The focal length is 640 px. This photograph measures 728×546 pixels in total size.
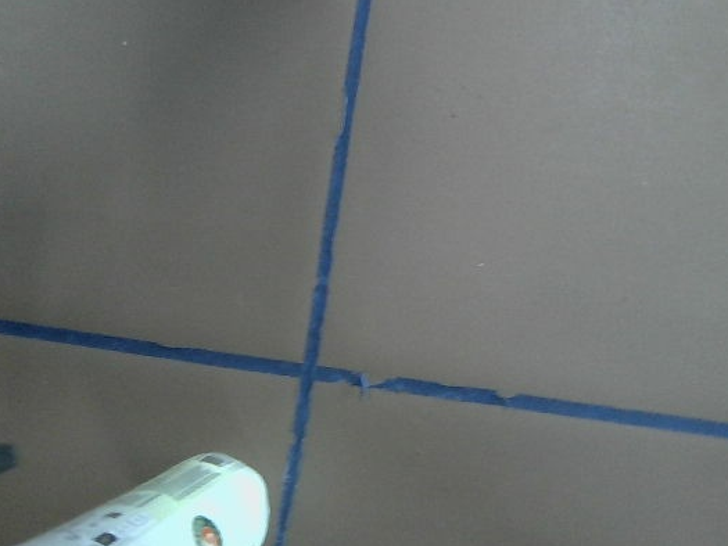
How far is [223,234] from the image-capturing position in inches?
17.54

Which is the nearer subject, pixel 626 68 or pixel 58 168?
pixel 626 68

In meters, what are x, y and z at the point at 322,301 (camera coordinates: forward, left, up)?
(0.434, 0.028, -0.019)

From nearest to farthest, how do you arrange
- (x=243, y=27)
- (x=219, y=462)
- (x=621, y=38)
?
(x=219, y=462) < (x=621, y=38) < (x=243, y=27)

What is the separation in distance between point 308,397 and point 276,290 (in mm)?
75

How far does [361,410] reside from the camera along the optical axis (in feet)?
1.390

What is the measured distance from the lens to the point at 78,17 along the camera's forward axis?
0.474 metres

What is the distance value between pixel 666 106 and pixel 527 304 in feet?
0.544

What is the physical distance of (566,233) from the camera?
1.386ft

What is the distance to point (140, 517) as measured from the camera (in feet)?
0.968

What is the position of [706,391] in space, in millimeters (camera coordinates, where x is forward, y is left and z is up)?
(403, -220, -76)

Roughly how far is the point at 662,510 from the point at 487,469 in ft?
0.367

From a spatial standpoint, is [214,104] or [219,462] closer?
[219,462]

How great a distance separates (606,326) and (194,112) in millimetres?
318

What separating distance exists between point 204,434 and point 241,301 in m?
0.091

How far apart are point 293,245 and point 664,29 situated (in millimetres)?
296

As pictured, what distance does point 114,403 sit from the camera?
440 millimetres

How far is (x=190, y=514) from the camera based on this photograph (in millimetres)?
319

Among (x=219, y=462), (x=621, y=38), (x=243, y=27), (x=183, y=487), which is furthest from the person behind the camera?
(x=243, y=27)

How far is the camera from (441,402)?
1.375 feet

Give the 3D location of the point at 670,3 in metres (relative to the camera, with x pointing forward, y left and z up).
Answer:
(0.432, -0.212, 0.187)

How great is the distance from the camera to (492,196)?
0.430m

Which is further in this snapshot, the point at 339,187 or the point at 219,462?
the point at 339,187
